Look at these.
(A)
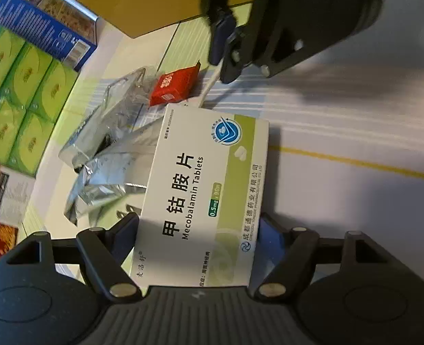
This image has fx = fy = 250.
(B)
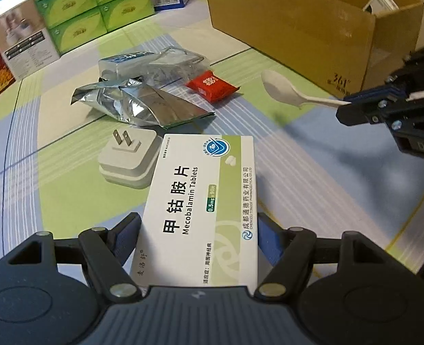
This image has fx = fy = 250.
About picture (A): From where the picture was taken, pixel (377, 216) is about 0.117 m away.
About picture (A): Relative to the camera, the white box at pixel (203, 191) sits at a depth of 0.141 m.
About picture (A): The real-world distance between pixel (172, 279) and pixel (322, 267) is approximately 0.082 m.
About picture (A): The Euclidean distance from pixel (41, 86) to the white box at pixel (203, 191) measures 0.509 m.
